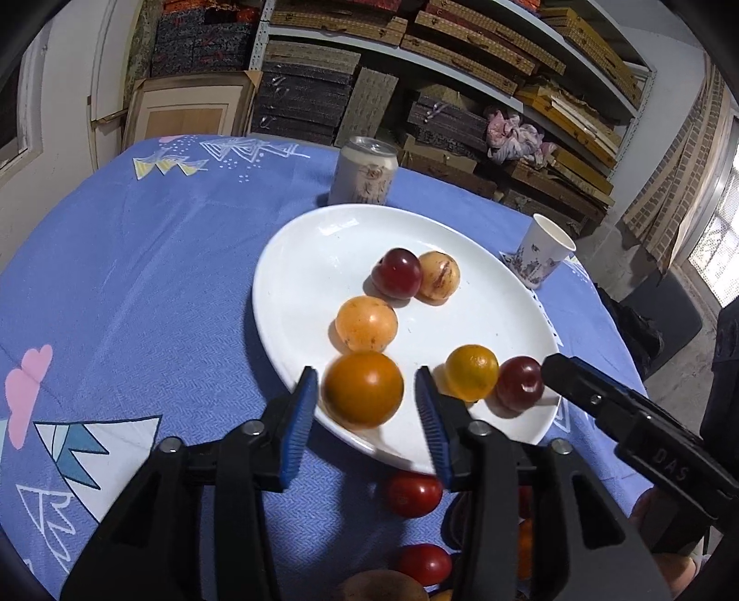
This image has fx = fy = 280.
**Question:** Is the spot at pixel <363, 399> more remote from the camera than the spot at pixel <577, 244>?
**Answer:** no

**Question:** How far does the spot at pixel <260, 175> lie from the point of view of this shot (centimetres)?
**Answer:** Its depth is about 32.7 centimetres.

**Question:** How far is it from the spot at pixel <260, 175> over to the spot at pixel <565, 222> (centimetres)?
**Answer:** They're about 153.2 centimetres apart.

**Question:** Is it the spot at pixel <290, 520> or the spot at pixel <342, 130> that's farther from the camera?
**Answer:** The spot at pixel <342, 130> is further.

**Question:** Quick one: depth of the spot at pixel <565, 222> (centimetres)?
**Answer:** Looks like 121.4 centimetres.

